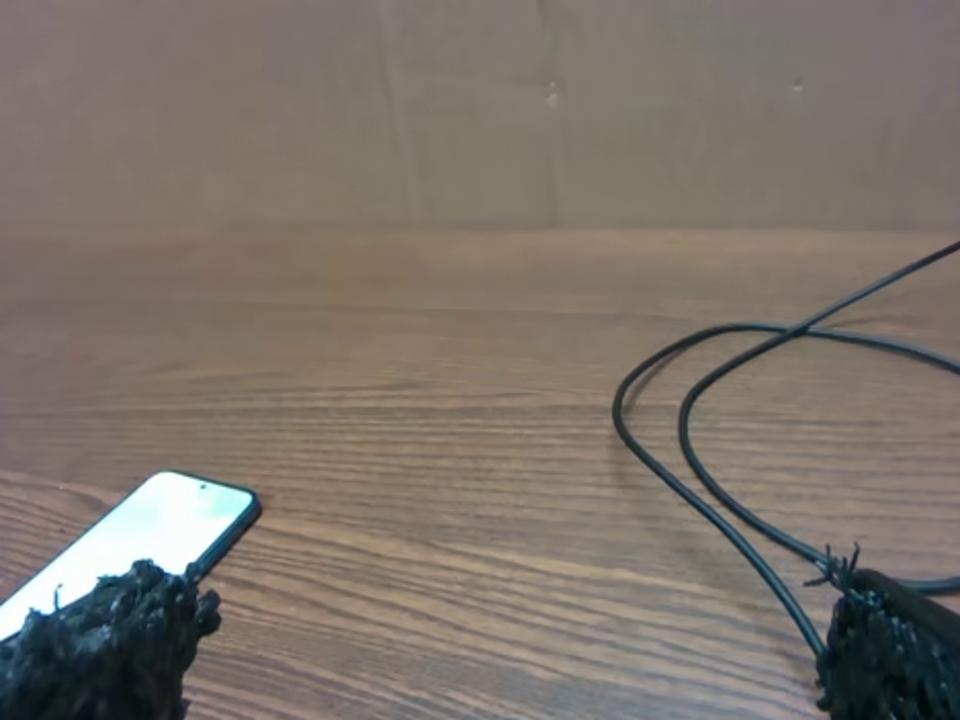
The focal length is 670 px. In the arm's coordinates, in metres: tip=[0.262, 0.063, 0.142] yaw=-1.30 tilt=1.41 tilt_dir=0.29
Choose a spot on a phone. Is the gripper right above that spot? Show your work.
Phone: pixel (185, 514)
Where the gripper would land: below the picture
Gap right in the picture ≈ -0.183 m
Gap up in the picture ≈ 0.172 m
Picture right, in the arm's axes = (cos(yaw), sin(yaw)) = (cos(-1.30), sin(-1.30)) = (0.267, -0.964)
Picture up, in the arm's axes = (-sin(yaw), cos(yaw)) = (0.964, 0.267)
Move = gap right × picture right + gap up × picture up = -0.183 × (0.267, -0.964) + 0.172 × (0.964, 0.267) = (0.117, 0.222) m
Goal = tip + move = (0.262, 0.063) + (0.117, 0.222) = (0.379, 0.285) m
Length of the move = √(0.117² + 0.222²) = 0.251 m
Lined up (within 0.02 m)? 0.251 ≥ 0.02, so no
